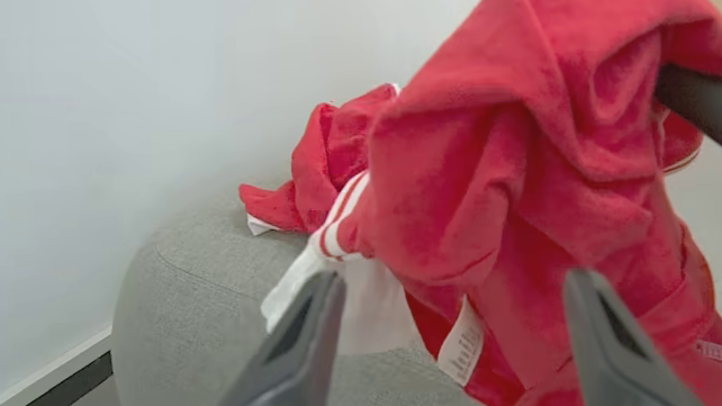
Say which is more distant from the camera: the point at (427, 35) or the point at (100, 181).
That's the point at (427, 35).
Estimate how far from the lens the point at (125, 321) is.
It's about 491 mm away.
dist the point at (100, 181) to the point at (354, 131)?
Roughly 410 mm in a straight line.
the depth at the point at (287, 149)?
Maybe 996 mm.
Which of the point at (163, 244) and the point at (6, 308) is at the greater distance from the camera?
The more distant is the point at (6, 308).
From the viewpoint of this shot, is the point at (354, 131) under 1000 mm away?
Yes.
